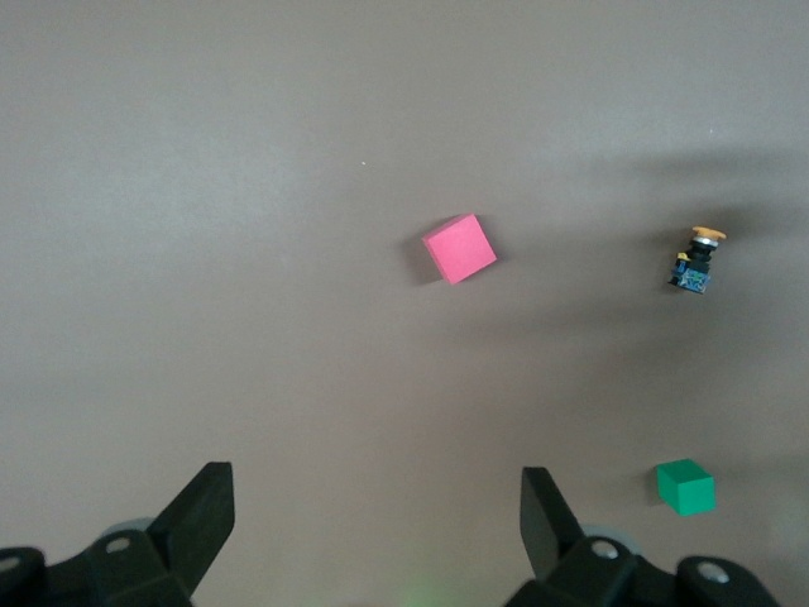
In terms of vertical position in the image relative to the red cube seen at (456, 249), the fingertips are further down.
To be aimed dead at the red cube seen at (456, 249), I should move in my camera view up.
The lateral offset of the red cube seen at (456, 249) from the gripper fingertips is 6cm right.
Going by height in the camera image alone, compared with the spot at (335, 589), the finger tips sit higher.
